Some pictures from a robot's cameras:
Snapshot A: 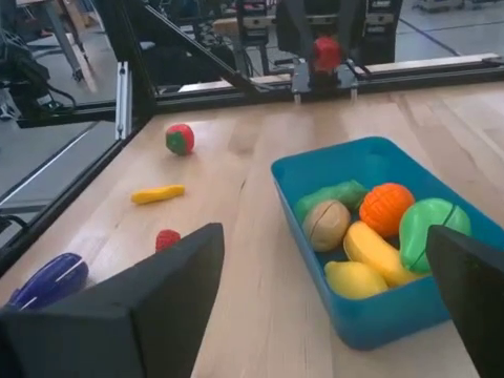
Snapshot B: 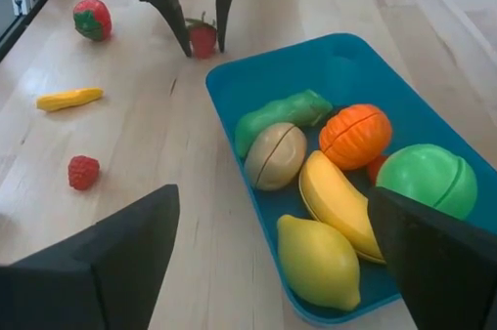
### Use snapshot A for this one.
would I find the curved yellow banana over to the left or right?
right

